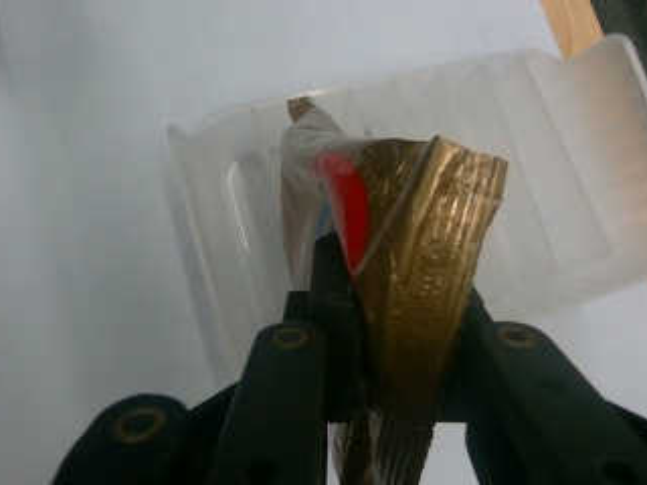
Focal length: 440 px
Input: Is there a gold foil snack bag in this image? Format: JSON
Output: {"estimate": true}
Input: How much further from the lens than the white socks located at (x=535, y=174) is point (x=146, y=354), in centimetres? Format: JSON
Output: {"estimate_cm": null}
